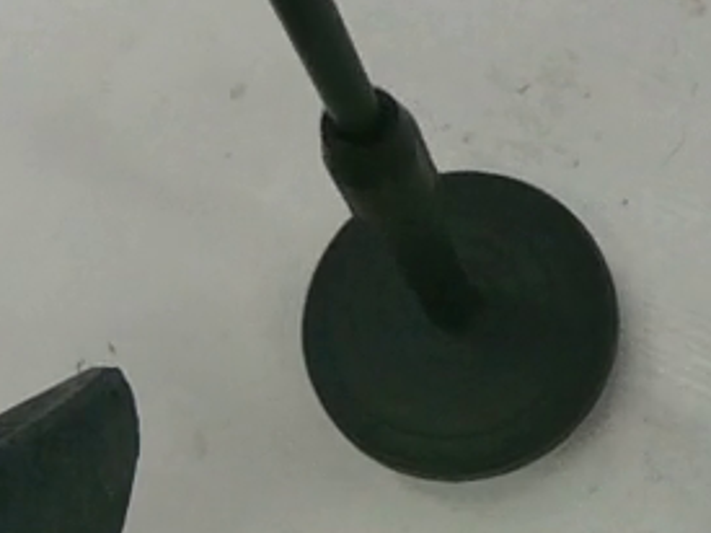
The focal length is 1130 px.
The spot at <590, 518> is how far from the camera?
394 mm

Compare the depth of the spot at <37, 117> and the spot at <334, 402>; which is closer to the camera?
The spot at <334, 402>

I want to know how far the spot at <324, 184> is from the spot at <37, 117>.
139 mm

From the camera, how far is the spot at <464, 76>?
451 mm

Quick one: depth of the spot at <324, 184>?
458 mm

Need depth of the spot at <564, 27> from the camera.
442 mm

